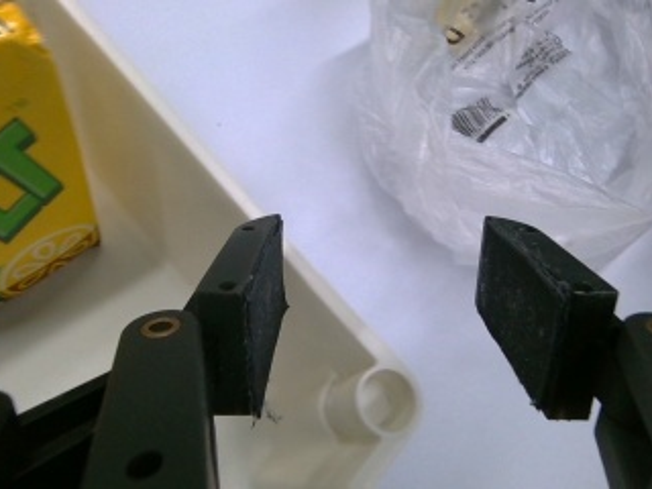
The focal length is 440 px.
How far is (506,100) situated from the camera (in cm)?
30.0

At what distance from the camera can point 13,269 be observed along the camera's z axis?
150 mm

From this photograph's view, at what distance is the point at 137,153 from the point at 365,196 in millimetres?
125

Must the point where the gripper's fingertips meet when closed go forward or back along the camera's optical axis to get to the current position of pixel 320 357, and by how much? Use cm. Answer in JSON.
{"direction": "forward", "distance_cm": 2.7}

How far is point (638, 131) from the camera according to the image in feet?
1.117

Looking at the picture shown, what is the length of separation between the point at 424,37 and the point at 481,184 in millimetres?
76

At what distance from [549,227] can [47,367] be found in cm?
22.6

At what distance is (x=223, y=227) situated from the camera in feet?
0.449

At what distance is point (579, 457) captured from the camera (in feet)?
0.723

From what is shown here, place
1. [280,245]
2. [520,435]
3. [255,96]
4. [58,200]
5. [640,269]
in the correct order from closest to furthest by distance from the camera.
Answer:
[280,245]
[58,200]
[520,435]
[255,96]
[640,269]

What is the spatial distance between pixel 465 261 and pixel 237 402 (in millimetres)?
162

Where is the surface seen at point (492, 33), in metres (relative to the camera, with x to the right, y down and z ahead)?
(0.118, -0.150, 0.310)

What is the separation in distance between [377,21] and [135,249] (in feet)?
0.518

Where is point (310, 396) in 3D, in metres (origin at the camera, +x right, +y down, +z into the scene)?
(-0.005, 0.050, 0.146)

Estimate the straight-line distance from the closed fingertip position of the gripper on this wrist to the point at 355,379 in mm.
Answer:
36

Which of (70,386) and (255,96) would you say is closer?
(70,386)

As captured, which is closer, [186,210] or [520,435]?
[186,210]

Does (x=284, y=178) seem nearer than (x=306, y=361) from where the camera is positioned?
No

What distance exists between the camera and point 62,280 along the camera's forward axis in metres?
0.178

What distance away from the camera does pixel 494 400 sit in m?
0.218

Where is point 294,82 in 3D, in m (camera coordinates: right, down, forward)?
(-0.018, -0.095, 0.259)

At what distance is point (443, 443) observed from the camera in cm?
20.2

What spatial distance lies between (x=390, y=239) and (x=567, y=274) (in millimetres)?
163

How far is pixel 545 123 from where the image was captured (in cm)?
31.9

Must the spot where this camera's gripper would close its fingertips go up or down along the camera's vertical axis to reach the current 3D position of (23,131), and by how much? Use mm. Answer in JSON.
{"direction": "up", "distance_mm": 30}

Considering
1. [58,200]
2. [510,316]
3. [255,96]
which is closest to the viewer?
[510,316]

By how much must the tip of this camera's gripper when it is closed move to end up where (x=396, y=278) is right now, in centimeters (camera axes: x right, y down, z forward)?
(2.4, 1.5, 11.8)
